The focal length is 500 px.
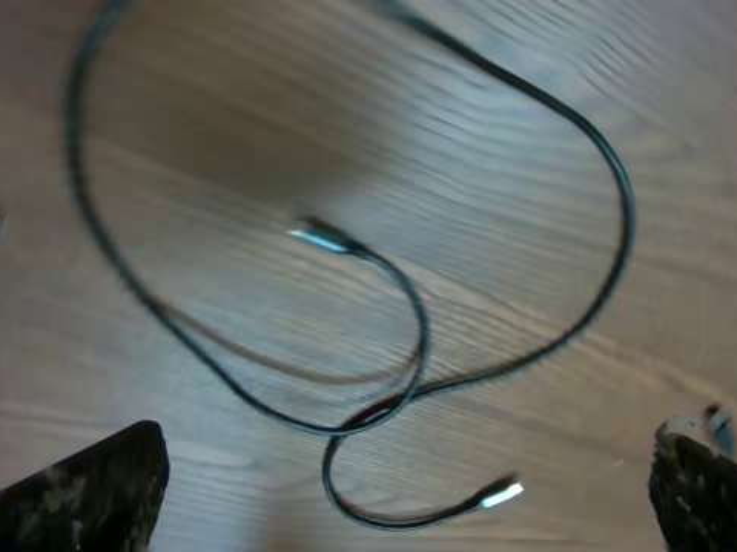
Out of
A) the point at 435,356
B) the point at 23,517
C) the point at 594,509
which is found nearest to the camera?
the point at 23,517

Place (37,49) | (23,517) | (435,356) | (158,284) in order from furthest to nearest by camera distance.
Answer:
(435,356) > (158,284) > (37,49) > (23,517)

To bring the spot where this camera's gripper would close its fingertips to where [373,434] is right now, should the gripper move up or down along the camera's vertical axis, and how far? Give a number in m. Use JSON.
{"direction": "down", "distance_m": 0.069}

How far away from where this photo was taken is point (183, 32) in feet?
0.738

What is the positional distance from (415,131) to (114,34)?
138 mm

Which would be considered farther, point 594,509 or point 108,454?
point 594,509

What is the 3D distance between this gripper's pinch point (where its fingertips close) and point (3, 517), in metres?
0.061

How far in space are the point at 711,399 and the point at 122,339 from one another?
1.265 feet

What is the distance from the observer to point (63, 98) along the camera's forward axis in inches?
9.19

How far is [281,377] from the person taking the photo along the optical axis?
0.986 ft

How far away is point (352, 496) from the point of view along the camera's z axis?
0.344 meters

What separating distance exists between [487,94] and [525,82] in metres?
0.020

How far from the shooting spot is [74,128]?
0.783ft

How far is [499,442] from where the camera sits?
1.097 ft

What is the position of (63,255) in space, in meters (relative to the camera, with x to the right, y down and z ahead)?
(-0.151, -0.010, 0.263)

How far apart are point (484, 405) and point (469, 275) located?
0.095 metres

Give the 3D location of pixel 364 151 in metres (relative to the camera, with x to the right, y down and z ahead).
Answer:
(-0.001, -0.062, 0.250)

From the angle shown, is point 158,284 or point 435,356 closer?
point 158,284

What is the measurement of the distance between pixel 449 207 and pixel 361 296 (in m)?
0.069

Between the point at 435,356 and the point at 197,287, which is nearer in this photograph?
the point at 197,287

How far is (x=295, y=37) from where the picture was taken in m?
0.228

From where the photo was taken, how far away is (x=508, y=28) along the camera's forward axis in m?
0.230

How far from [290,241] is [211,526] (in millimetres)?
214

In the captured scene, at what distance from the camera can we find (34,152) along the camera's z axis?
0.242m

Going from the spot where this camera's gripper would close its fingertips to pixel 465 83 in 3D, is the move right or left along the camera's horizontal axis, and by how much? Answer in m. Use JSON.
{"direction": "right", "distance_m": 0.039}

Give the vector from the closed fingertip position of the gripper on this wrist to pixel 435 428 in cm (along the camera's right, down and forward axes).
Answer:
(3.6, 6.7, 23.0)

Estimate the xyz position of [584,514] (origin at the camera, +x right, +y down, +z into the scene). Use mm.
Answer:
(168, 186, 371)
